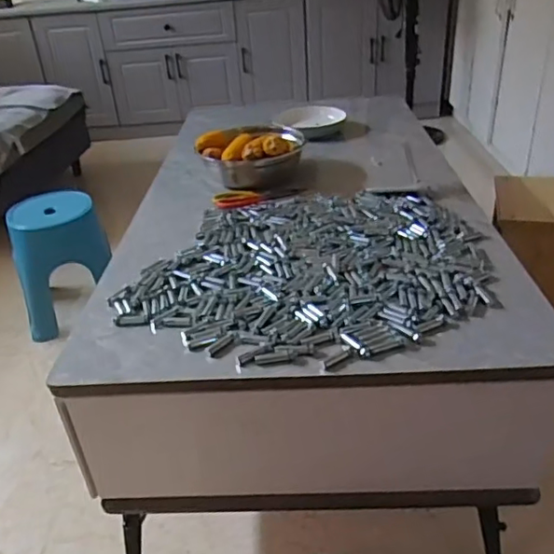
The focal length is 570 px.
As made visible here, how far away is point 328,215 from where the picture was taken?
3.618 feet

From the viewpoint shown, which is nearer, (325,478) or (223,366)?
(223,366)

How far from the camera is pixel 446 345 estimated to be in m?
0.759

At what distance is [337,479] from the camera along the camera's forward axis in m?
0.999

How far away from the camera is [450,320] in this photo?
2.609 feet

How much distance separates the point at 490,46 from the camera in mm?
2488

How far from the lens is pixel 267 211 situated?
1.147m

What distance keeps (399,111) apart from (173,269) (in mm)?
2151

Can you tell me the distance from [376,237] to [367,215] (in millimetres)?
91

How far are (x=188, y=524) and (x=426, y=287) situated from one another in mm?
639

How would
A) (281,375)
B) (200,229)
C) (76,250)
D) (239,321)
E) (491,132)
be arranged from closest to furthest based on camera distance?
(281,375) < (239,321) < (200,229) < (76,250) < (491,132)

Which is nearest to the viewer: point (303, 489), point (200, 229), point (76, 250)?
point (303, 489)

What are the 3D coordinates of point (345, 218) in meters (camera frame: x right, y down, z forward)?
(0.130, -0.111, 1.085)

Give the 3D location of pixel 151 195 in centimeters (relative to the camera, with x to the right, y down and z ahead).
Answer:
(-28.5, -18.5, 129.0)

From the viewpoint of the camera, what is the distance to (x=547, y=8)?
1967 mm

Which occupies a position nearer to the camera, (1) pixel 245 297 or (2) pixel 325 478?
(1) pixel 245 297

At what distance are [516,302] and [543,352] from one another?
0.110m

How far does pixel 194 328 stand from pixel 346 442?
37.8cm

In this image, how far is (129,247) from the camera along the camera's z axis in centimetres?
109.9

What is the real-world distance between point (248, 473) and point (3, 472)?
2.121 feet

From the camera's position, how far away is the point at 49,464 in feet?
4.094

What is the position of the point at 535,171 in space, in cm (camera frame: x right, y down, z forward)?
(96.7, -39.5, 215.6)
